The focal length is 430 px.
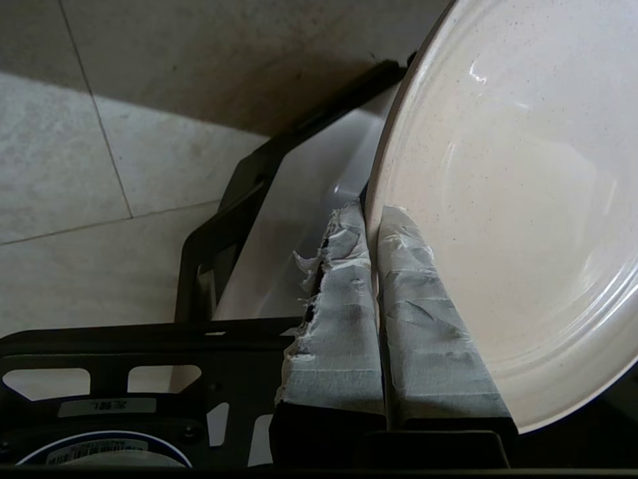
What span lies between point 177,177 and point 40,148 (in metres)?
0.17

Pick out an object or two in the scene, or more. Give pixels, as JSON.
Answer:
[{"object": "off-white dish", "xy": [559, 185]}]

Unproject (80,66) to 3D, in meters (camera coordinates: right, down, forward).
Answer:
(-0.292, -0.211, 0.537)

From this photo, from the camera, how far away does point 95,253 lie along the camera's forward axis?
632 millimetres

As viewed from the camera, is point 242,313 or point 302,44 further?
point 302,44

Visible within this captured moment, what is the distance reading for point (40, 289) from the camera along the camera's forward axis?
0.63m

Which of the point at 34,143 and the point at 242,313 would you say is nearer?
the point at 242,313

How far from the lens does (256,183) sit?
0.44m

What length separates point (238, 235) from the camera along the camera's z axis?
0.44 m

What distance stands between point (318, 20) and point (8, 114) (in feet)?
1.34

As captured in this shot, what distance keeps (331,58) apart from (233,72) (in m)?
0.14

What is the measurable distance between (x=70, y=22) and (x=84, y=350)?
1.570ft

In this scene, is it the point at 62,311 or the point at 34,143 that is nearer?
the point at 34,143

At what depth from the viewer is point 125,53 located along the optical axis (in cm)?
54.3

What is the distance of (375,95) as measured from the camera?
1.336 ft

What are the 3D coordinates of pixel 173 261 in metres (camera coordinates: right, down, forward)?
(-0.224, 0.034, 0.672)

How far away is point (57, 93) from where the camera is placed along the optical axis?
53.9cm

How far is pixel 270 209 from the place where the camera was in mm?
433
